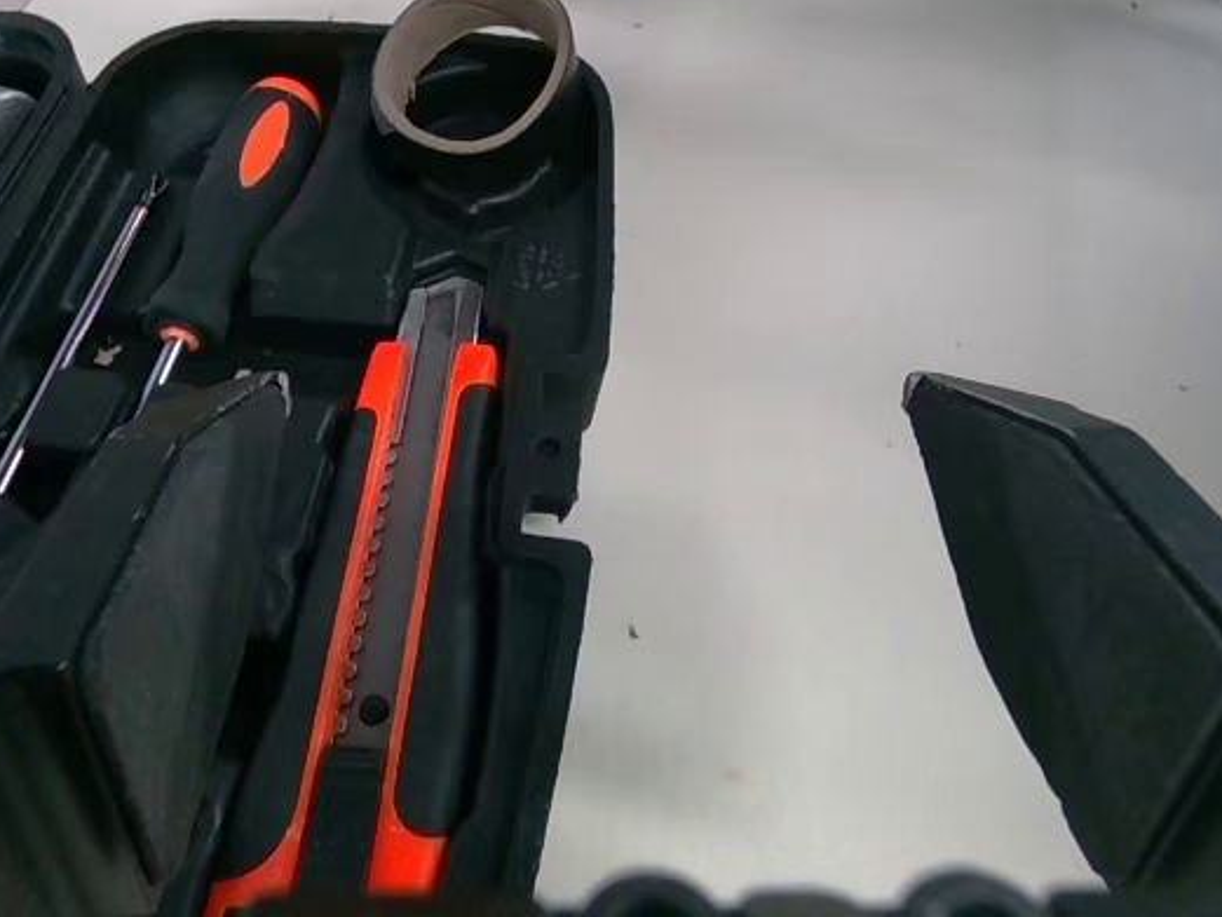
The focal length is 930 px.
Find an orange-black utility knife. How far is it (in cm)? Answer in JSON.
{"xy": [355, 777], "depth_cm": 15.3}
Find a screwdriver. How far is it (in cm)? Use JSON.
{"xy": [261, 153], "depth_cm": 22.6}
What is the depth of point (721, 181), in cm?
24.2
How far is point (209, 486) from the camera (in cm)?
8.1
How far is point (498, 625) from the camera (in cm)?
16.3
